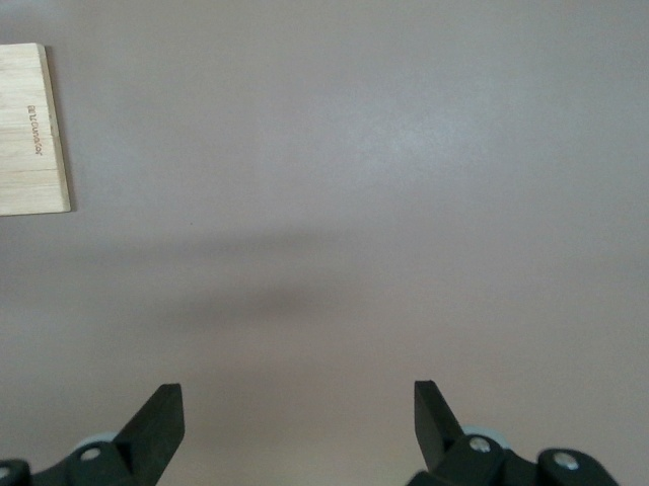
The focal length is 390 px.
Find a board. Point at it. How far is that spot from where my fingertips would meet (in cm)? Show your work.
Where the fingertips would meet: pixel (301, 387), depth ≈ 16.4 cm
Board: pixel (32, 169), depth ≈ 57.3 cm
Forward = object depth − fingertip depth = 57.3 − 16.4 = 40.9 cm
Right of the fingertips ≈ -42.3 cm
Down from the fingertips ≈ -17.1 cm
Straight-line distance = √(forward² + right² + down²) = √(40.9² + (-42.3)² + (-17.1)²) = 61.3 cm
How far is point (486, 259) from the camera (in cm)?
58.4
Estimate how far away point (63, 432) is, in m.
0.658
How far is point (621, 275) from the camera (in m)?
0.579
